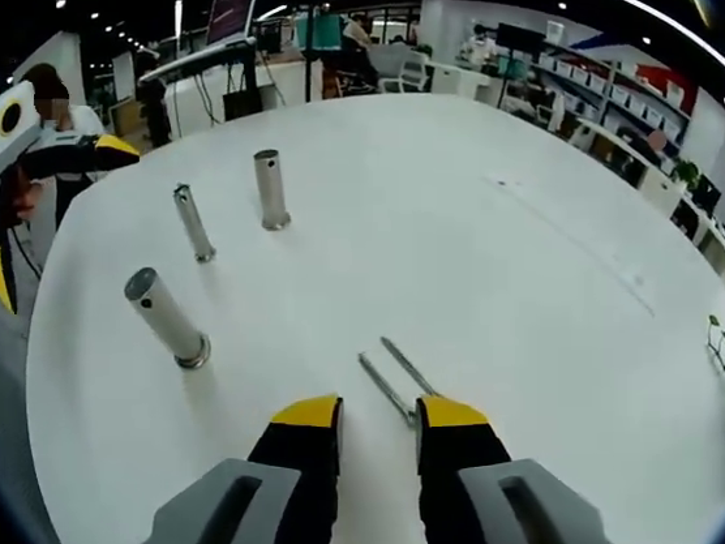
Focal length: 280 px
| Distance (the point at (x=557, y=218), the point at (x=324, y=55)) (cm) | 175 |
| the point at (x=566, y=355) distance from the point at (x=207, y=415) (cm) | 23 |
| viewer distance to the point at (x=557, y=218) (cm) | 27 |
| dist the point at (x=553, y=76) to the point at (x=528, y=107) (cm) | 132 |
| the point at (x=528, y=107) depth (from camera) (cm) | 301 |
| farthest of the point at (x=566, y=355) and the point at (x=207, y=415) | point at (x=566, y=355) |
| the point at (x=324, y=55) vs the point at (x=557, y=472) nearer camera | point at (x=557, y=472) |
